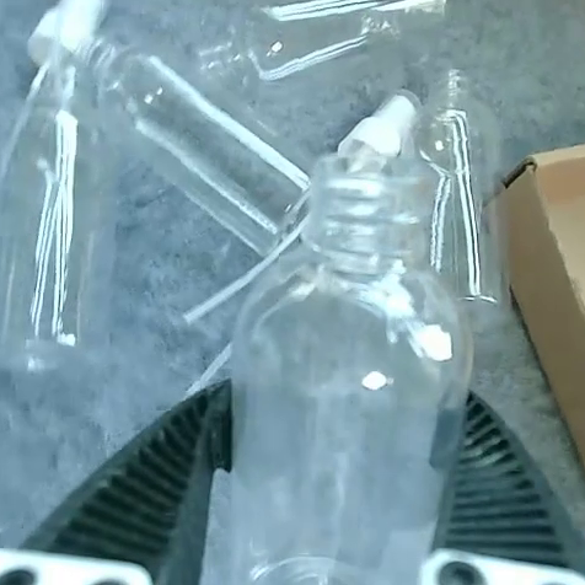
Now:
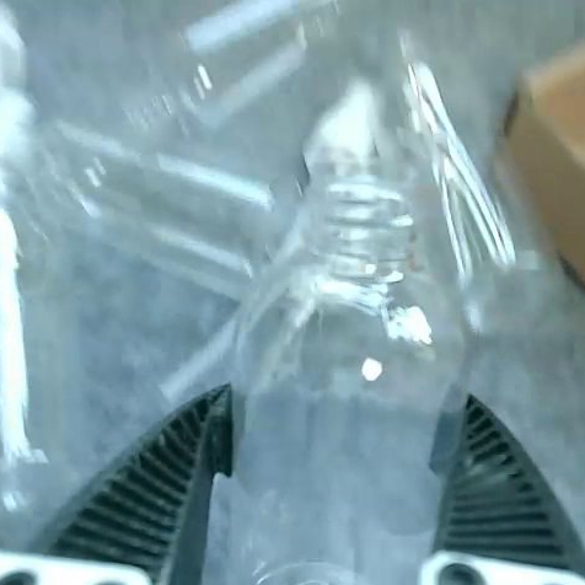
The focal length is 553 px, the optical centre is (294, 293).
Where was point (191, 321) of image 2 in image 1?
[206, 256]
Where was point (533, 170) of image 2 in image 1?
[519, 219]
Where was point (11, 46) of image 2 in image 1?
out of view
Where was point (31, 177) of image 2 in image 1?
[86, 74]
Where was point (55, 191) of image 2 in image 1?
[107, 95]
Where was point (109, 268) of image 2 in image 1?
[144, 187]
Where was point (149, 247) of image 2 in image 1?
[183, 178]
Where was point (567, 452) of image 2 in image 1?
hidden
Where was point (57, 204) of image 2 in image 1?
[106, 109]
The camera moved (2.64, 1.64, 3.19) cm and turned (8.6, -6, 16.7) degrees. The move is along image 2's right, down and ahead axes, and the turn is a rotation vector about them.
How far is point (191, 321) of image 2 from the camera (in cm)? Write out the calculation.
Match in image 1: (206, 256)
Lens distortion: small
With the camera's turn undone = (206, 256) rotated by (-8.6, 6, -16.7) degrees = (269, 356)
Disparity in x = 269 - 191 = 78 px
Pixels from centre = 269 - 294 = -25 px
Depth = (focal length × move right - pixels from centre × move ahead) / disparity = (553 × 2.64 - (-25) × 3.19) / 78 = (1459.92 - (-79.75)) / 78 = 1539.67 / 78 = 19.7 cm
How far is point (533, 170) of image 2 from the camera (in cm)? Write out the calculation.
Match in image 1: (519, 219)
Lens distortion: small
With the camera's turn undone = (519, 219) rotated by (-8.6, 6, -16.7) degrees = (564, 228)
Disparity in y = 228 - 170 = 58 px
Pixels from centre = 228 - 293 = -65 px
Depth = (focal length × move down - pixels from centre × move ahead) / disparity = (553 × 1.64 - (-65) × 3.19) / 58 = (906.92 - (-207.35)) / 58 = 1114.27 / 58 = 19.2 cm
